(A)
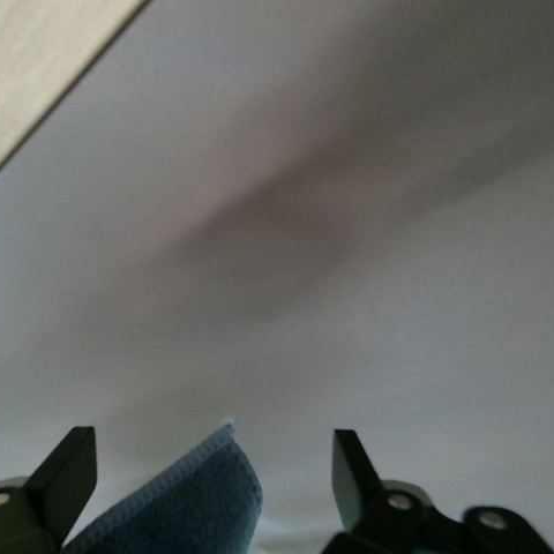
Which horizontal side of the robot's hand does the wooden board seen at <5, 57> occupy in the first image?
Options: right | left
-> left
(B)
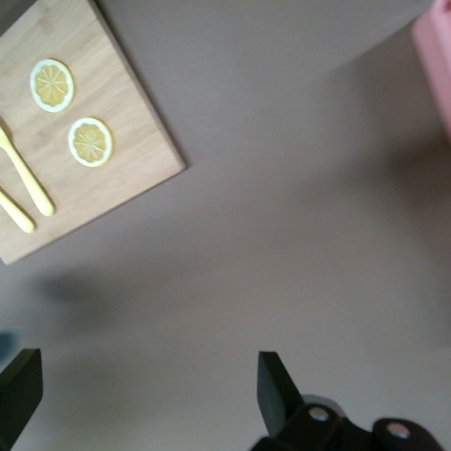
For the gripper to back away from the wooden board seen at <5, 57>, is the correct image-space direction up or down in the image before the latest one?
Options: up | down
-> down
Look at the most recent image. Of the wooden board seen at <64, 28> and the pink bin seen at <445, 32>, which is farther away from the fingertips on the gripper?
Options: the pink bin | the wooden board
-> the wooden board
